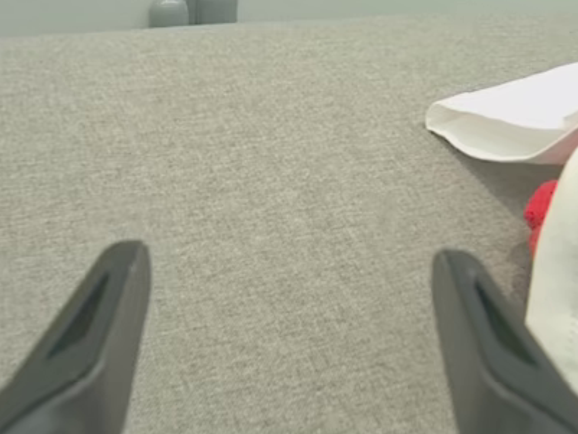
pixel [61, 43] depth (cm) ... 33.9
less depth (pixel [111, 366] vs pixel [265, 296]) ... pixel [111, 366]
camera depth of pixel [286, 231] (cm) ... 24.0
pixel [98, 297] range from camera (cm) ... 9.0
